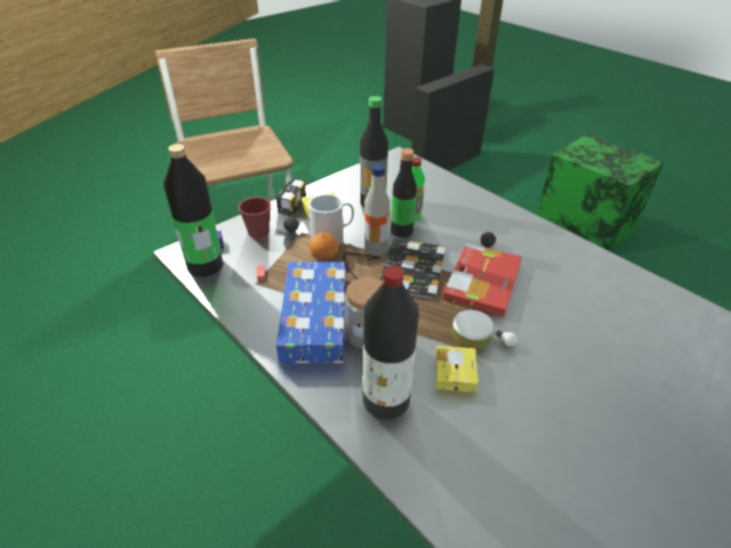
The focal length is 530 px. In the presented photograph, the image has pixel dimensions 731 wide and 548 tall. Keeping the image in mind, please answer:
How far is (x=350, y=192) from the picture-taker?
1.532 meters

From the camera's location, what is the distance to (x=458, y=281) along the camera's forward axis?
1201 mm

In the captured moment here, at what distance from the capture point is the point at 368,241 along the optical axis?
128.7 centimetres

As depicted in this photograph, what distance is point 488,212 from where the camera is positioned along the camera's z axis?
1.457 metres

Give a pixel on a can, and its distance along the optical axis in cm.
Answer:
(473,329), 107.0 cm

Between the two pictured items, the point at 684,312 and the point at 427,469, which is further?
the point at 684,312

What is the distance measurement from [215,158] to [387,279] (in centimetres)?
171.6

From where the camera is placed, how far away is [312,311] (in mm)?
1080

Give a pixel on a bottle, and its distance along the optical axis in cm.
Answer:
(377, 214), 122.5 cm

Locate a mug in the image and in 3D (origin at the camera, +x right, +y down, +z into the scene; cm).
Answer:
[329, 219], at (-8.7, -13.1, 127.1)

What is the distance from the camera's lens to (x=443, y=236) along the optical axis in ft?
4.496

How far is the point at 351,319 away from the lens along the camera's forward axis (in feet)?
3.370

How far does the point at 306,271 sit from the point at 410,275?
24.5cm

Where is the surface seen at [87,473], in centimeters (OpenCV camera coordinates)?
(-87.4, 62.6, 165.0)

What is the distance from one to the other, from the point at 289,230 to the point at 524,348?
649 mm

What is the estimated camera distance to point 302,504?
5.192ft

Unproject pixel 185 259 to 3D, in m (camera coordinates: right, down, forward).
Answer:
(-0.418, -0.033, 1.219)

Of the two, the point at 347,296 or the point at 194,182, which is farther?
the point at 194,182

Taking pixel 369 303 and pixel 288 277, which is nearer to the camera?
pixel 369 303

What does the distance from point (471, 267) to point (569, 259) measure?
0.265m
